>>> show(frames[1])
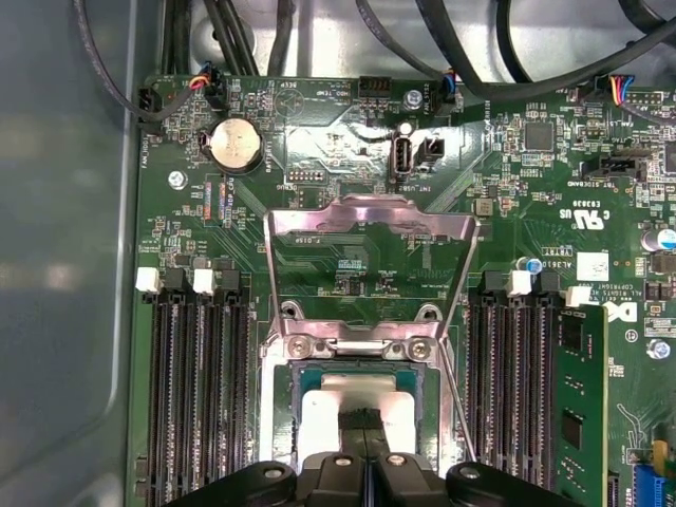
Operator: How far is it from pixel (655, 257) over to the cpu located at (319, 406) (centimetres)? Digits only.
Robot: 14.6
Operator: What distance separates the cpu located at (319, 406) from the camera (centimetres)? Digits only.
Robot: 15.7
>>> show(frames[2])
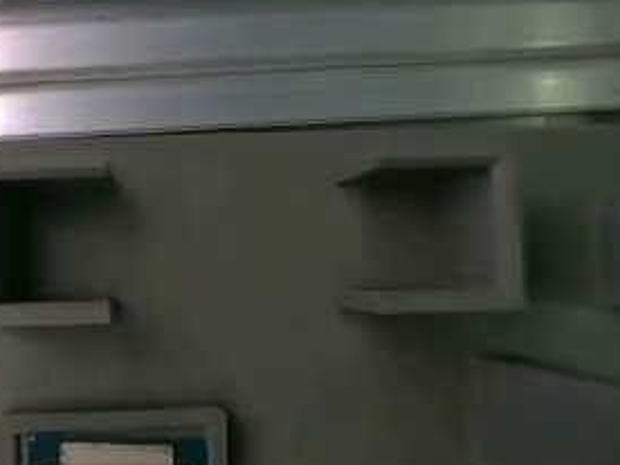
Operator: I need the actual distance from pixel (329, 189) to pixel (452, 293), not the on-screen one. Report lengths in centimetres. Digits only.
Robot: 5.0
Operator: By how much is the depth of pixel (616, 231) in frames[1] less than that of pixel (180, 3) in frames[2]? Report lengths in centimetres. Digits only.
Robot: 7.7
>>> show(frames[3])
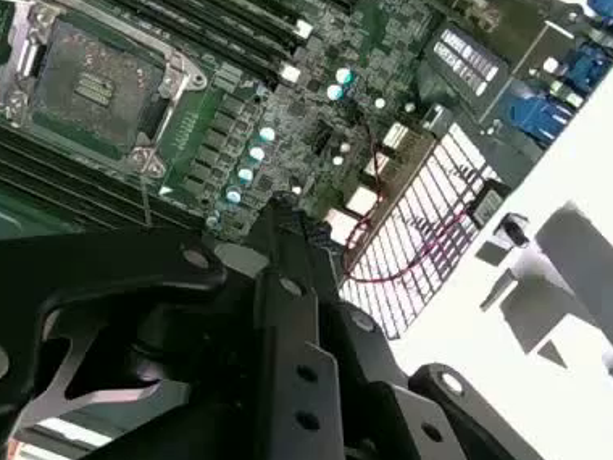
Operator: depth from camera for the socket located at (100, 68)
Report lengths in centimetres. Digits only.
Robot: 33.0
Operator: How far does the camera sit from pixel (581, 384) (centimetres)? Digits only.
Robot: 47.6
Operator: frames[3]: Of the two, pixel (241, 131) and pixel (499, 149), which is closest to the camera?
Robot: pixel (499, 149)
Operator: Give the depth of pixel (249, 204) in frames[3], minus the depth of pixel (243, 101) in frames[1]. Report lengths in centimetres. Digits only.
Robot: 20.2
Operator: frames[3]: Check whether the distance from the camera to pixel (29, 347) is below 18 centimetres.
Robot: Yep
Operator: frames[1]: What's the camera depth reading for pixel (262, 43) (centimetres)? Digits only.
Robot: 18.8
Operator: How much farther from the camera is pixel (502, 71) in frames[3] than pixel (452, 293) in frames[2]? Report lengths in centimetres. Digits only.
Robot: 3.3
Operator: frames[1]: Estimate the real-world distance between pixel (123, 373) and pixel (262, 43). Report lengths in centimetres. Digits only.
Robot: 15.2
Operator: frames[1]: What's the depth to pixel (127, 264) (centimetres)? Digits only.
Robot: 16.4
